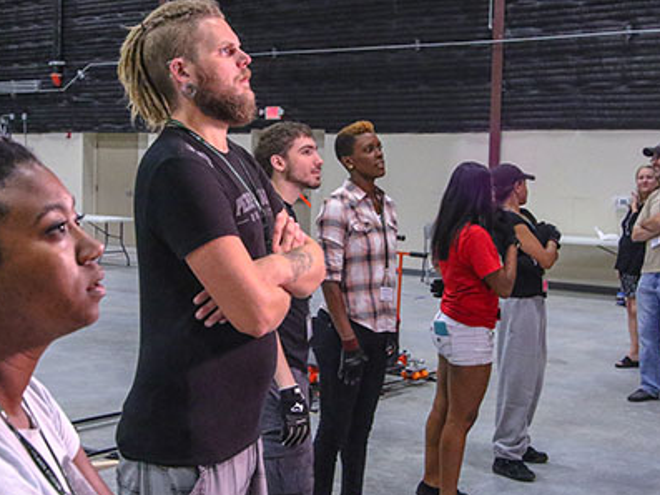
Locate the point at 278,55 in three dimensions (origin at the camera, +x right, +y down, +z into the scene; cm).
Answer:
(-80, -296, 1471)

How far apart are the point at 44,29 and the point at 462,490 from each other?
582 inches

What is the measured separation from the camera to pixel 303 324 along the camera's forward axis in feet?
10.7

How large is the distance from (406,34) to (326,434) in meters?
10.7

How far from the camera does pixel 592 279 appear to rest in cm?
1250

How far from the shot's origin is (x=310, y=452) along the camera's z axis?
2.89 m

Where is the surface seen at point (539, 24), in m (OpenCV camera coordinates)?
(2.73, -2.92, 12.63)

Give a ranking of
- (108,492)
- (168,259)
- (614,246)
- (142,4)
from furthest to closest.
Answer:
1. (142,4)
2. (614,246)
3. (168,259)
4. (108,492)

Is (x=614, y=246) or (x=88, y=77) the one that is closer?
(x=614, y=246)

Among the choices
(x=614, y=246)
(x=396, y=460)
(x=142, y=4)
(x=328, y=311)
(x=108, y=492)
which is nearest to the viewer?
(x=108, y=492)

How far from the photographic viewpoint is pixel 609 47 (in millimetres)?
12187

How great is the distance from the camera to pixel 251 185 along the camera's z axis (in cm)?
212

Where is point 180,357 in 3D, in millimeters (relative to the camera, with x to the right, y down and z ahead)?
(-302, 223, 1900)

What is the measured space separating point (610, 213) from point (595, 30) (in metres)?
2.32

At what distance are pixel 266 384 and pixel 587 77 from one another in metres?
11.1

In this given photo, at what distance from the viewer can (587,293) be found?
12.3m

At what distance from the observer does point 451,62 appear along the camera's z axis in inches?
525

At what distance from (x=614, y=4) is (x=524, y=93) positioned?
1558mm

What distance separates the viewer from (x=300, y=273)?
2.07 meters

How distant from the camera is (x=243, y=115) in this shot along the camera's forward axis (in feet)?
6.90

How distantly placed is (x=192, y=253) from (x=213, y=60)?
0.47 m

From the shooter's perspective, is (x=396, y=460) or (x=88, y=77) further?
(x=88, y=77)

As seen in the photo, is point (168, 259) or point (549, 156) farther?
point (549, 156)
